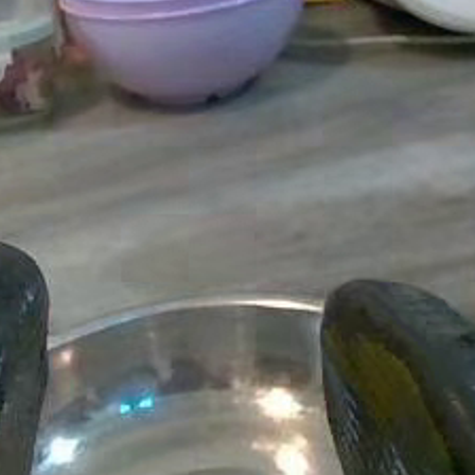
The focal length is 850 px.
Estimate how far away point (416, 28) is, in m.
0.543
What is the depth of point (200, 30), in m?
0.448
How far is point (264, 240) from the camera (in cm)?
36.0
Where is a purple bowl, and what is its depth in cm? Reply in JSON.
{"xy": [179, 58], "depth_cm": 45.9}
